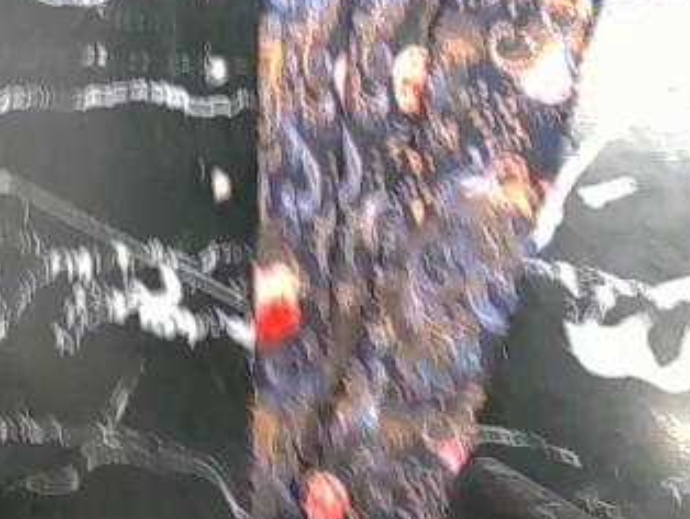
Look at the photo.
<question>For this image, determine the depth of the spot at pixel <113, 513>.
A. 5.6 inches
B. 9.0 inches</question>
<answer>B</answer>
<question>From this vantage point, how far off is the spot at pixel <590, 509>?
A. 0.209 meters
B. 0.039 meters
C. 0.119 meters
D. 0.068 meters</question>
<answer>A</answer>
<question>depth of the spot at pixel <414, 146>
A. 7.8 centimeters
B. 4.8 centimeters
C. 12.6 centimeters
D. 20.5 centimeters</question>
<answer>D</answer>
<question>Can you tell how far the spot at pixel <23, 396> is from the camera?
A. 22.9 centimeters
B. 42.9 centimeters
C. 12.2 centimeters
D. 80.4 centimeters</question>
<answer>A</answer>
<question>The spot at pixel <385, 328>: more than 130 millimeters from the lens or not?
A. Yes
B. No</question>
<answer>A</answer>
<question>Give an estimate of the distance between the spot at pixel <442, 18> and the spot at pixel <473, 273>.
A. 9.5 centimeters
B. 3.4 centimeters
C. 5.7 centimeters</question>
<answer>C</answer>
